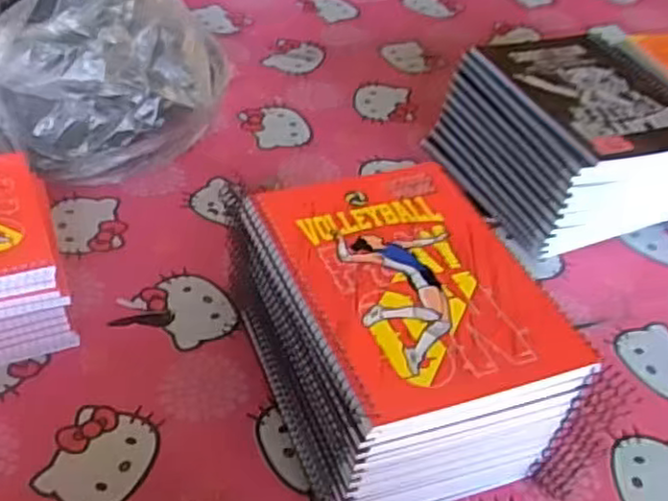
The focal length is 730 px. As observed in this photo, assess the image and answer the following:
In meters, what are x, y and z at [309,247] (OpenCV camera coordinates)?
(-0.016, -0.002, 0.471)

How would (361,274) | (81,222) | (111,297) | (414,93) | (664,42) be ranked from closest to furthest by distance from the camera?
(361,274), (111,297), (81,222), (664,42), (414,93)

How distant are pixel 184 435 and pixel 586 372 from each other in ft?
0.89

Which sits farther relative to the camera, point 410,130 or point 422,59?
point 422,59

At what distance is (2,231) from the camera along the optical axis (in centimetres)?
51.0

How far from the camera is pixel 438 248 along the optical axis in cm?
48.8

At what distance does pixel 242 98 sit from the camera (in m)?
0.86

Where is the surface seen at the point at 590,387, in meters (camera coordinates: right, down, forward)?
(0.152, 0.082, 0.447)

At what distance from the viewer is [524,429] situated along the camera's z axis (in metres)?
0.47

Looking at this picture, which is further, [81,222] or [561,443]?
[81,222]

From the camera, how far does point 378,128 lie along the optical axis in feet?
2.78

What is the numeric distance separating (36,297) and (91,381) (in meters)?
0.08

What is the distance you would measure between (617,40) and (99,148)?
54.3 centimetres

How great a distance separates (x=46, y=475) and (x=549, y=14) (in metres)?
0.98

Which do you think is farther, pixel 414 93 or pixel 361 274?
pixel 414 93

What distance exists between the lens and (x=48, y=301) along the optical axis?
19.64 inches

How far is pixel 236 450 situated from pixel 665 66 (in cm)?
57.7

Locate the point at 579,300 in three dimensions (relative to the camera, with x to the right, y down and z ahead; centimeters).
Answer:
(21.9, 4.7, 68.1)

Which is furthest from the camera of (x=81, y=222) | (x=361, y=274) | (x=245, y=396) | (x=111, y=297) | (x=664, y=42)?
(x=664, y=42)

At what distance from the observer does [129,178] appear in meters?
0.71

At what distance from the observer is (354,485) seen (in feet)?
1.41

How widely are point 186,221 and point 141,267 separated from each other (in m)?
0.07

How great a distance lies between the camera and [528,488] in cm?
52.2
